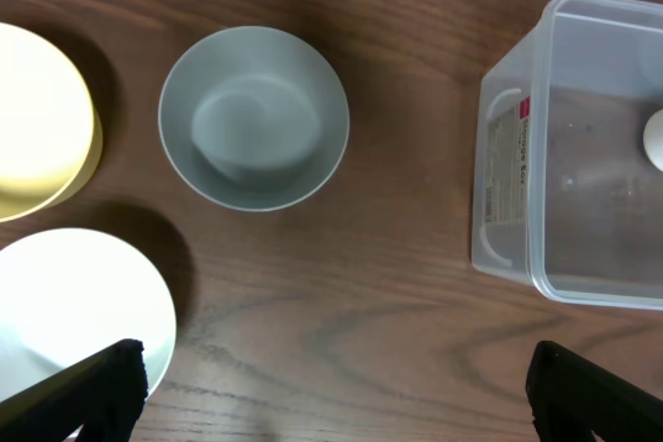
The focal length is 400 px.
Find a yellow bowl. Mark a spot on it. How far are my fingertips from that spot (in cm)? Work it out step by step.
Where the fingertips would meet: at (326, 362), depth ≈ 9.5 cm
Yellow bowl: at (1, 121), depth ≈ 27.1 cm
Forward = object depth - fingertip depth = 27.1 - 9.5 = 17.6 cm
Right of the fingertips ≈ -22.4 cm
Down from the fingertips ≈ -10.1 cm
Total distance = √(forward² + right² + down²) = √(17.6² + (-22.4)² + (-10.1)²) = 30.2 cm
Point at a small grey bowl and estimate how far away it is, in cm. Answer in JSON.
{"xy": [253, 117], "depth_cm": 29.8}
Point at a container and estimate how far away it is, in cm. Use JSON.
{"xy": [514, 158], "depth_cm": 25.1}
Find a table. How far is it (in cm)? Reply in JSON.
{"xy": [335, 380], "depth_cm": 29.8}
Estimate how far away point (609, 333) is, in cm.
33.6
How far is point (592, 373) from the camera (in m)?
0.074
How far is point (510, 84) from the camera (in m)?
0.270
